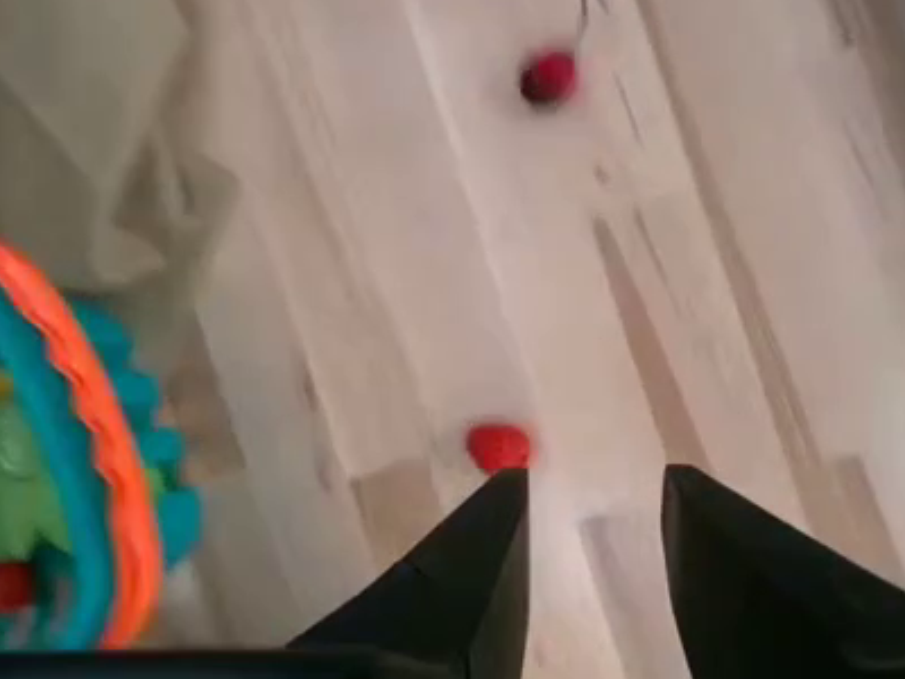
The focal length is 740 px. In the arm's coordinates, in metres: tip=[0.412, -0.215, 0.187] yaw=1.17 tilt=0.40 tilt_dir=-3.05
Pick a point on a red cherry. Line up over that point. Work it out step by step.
Red cherry: pixel (1, 582)
Spot straight below the gripper: (652, 411)
Error right in the picture ≈ -0.282 m
Error up in the picture ≈ -0.078 m
Picture right, in the arm's axes = (cos(yaw), sin(yaw)) = (cos(1.17), sin(1.17)) = (0.390, 0.921)
Picture up, in the arm's axes = (-sin(yaw), cos(yaw)) = (-0.921, 0.390)
Move = error right × picture right + error up × picture up = -0.282 × (0.390, 0.921) + (-0.078) × (-0.921, 0.390) = (-0.038, -0.290) m
Target = tip + move = (0.412, -0.215) + (-0.038, -0.290) = (0.374, -0.505) m
Length of the move = √((-0.038)² + (-0.290)²) = 0.292 m
Lined up to begin with (within 0.02 m)? 0.292 ≥ 0.02, so no
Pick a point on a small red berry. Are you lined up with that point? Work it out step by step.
Small red berry: pixel (548, 75)
Spot straight below the gripper: (652, 411)
Error right in the picture ≈ -0.039 m
Error up in the picture ≈ 0.130 m
Picture right, in the arm's axes = (cos(yaw), sin(yaw)) = (cos(1.17), sin(1.17)) = (0.390, 0.921)
Picture up, in the arm's axes = (-sin(yaw), cos(yaw)) = (-0.921, 0.390)
Move = error right × picture right + error up × picture up = -0.039 × (0.390, 0.921) + 0.130 × (-0.921, 0.390) = (-0.135, 0.015) m
Target = tip + move = (0.412, -0.215) + (-0.135, 0.015) = (0.277, -0.200) m
Length of the move = √((-0.135)² + 0.015²) = 0.136 m
Lined up (within 0.02 m)? 0.136 ≥ 0.02, so no
